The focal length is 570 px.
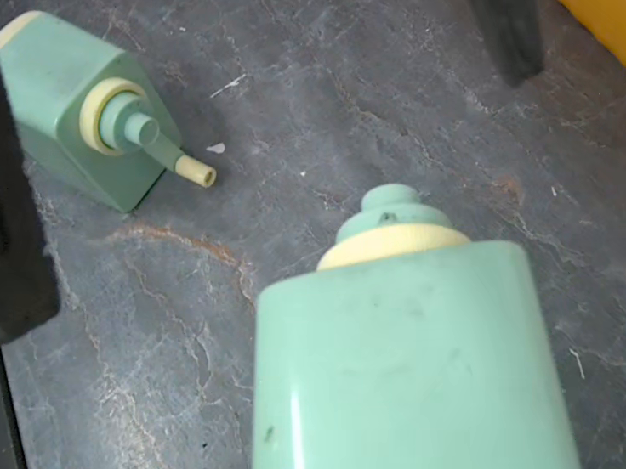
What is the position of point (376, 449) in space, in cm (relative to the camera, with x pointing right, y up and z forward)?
(1.0, -3.0, 8.5)

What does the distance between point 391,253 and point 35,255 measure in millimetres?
68

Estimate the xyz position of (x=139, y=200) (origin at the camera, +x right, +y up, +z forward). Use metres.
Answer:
(-0.093, 0.018, 0.352)

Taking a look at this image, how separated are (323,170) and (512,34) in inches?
10.35

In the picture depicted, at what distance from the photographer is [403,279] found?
0.096 meters

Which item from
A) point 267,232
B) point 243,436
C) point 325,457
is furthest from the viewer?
point 267,232

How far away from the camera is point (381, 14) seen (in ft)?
1.250

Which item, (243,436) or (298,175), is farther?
(298,175)

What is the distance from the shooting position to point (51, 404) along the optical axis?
31.0 centimetres

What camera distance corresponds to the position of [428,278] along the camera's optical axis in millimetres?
95

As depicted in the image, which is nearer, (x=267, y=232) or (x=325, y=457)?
(x=325, y=457)

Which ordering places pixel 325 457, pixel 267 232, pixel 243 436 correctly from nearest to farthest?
pixel 325 457
pixel 243 436
pixel 267 232

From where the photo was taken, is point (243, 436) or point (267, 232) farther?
point (267, 232)

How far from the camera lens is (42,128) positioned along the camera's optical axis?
0.943 feet

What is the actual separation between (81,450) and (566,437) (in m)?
0.265

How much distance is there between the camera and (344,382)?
9.1 cm

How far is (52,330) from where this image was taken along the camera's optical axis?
32.8cm

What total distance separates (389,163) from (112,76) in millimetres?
145

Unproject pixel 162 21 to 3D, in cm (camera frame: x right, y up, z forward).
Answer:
(-9.6, 13.5, 41.4)

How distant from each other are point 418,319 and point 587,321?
21.4cm

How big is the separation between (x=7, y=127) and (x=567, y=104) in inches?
11.61

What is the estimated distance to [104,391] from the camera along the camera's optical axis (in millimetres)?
307

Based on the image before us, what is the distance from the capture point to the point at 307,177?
13.28 inches
